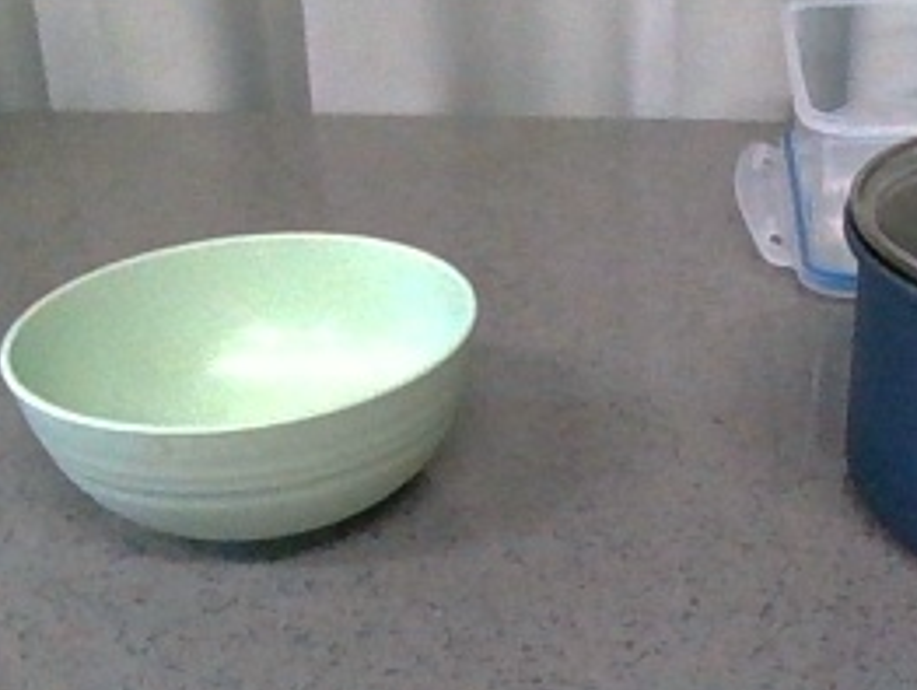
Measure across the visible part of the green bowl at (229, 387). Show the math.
Physical size ≈ 12.2 cm
Edge pixels: (8, 387), (460, 387)
Apparent size = 460 - 8 = 452 px
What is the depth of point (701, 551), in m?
0.403
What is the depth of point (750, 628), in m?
0.372
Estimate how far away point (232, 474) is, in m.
0.360
